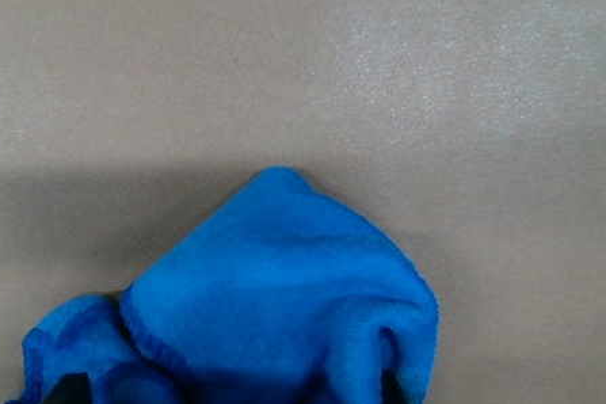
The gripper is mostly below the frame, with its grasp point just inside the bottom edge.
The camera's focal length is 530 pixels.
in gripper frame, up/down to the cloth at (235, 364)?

Up 1.9 cm

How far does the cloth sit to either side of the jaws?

Right 0.3 cm

